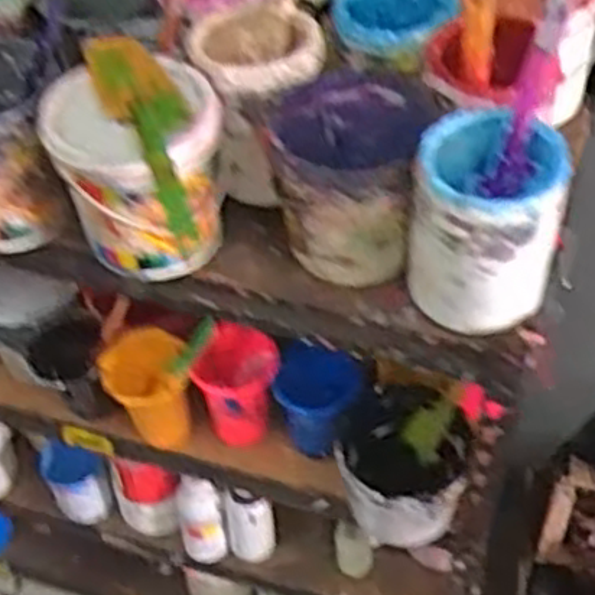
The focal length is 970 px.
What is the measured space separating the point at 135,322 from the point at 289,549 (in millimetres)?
405

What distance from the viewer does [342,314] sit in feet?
2.515

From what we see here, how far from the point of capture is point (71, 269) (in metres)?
0.855

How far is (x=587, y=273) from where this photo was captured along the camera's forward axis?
1.243 metres

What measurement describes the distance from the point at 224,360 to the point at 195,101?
0.314 meters

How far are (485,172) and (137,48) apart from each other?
29.1cm

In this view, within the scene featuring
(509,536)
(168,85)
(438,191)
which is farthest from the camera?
(509,536)

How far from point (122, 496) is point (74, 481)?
64 millimetres

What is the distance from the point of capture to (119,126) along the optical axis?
0.727 m

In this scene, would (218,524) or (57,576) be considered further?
(57,576)

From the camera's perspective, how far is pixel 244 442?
101.6 cm

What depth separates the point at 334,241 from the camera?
0.746 meters

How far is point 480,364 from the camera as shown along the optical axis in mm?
742

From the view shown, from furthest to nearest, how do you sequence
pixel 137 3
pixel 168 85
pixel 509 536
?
1. pixel 509 536
2. pixel 137 3
3. pixel 168 85

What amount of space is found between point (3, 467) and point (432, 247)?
0.795 m

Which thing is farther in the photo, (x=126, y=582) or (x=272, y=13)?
(x=126, y=582)

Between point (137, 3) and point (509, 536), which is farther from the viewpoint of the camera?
point (509, 536)

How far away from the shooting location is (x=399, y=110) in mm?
795

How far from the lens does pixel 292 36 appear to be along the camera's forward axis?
2.661 ft

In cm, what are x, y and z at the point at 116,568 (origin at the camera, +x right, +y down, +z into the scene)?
(-27.0, 40.4, 143.6)

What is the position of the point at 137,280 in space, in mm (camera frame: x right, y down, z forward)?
(-129, -13, 796)

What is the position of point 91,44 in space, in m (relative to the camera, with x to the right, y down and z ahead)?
(-0.162, -0.199, 0.789)

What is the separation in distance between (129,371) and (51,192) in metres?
0.249
